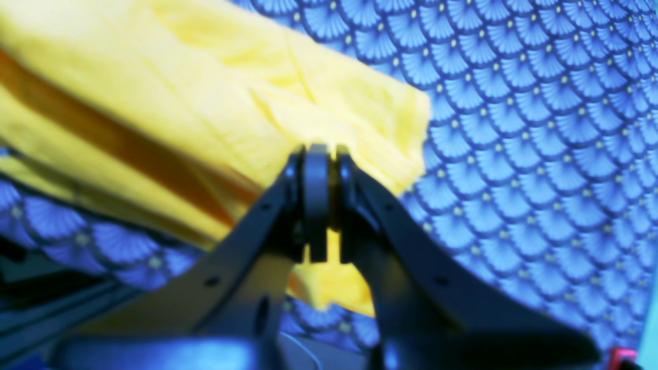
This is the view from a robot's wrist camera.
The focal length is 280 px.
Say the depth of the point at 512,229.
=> About 0.207 meters
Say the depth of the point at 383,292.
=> About 0.078 meters
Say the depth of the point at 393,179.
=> About 0.171 meters
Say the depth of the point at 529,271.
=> About 0.204 meters
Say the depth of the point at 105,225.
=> About 0.161 meters
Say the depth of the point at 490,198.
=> About 0.207 meters
